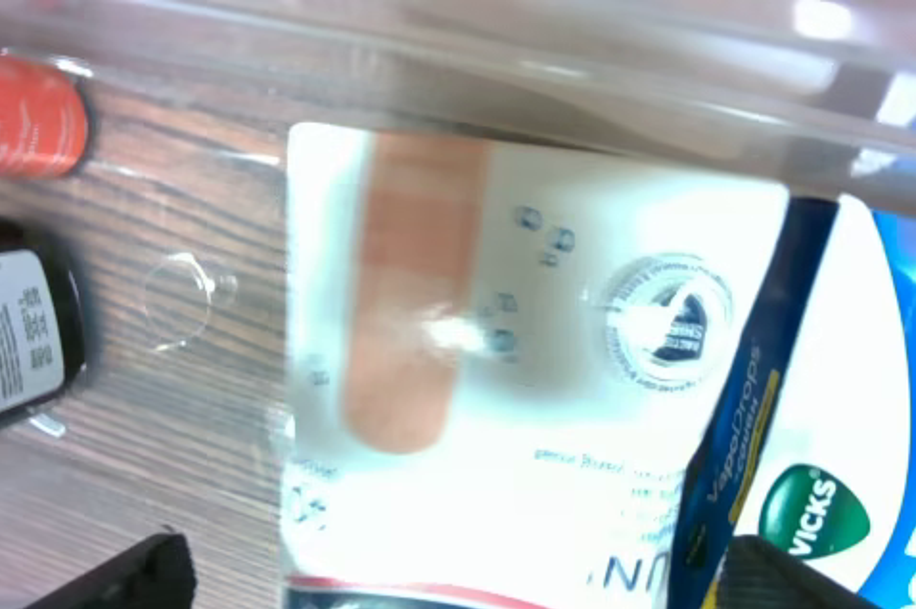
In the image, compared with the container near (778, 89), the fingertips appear lower.
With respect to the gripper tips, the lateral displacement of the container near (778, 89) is 7.1 centimeters to the right.
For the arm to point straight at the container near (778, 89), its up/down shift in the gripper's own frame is 6.6 centimeters up.
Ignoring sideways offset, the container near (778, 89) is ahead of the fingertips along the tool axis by 7.2 centimeters.
